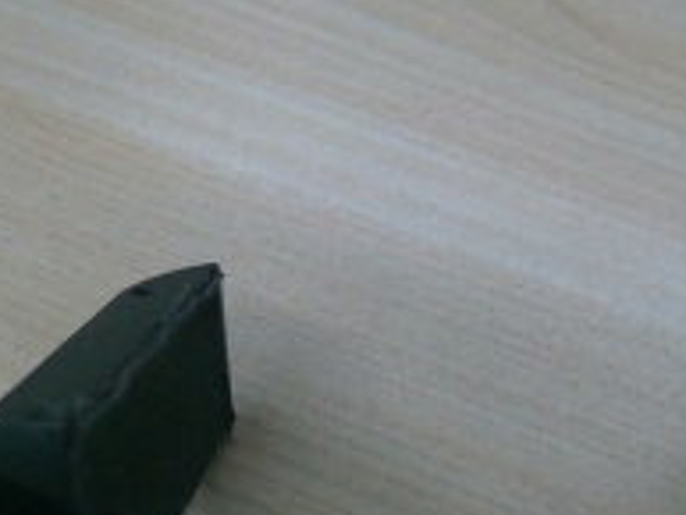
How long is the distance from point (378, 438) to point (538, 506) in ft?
0.076

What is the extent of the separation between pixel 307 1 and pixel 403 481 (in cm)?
9.1

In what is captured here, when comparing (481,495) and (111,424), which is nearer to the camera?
(111,424)

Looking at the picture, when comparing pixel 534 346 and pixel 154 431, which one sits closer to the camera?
pixel 154 431

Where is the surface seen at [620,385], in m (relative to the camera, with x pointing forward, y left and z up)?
(0.104, -0.039, -0.018)

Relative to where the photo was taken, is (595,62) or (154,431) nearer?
(154,431)

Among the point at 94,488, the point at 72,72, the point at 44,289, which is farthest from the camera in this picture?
the point at 72,72

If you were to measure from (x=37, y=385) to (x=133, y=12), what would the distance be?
10.2cm

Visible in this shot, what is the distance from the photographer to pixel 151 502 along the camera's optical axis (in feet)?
0.244

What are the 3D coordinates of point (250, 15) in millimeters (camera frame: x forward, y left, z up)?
(147, 17, 45)

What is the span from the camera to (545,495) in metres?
0.098

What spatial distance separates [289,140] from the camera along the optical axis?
13.2 cm

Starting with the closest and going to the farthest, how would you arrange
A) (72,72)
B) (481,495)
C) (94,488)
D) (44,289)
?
(94,488), (481,495), (44,289), (72,72)

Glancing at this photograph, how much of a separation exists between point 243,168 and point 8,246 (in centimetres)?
3.8

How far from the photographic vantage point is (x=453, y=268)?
4.60 inches

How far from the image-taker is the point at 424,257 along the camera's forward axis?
0.388ft

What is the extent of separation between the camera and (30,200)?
13.2cm

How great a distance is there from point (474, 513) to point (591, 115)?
6.9 centimetres

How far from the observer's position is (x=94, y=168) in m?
0.134

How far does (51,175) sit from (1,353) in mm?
31

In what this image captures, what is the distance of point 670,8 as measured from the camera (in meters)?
0.138

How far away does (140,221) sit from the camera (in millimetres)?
128

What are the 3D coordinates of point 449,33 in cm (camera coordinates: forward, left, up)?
(14.0, -2.0, 4.1)
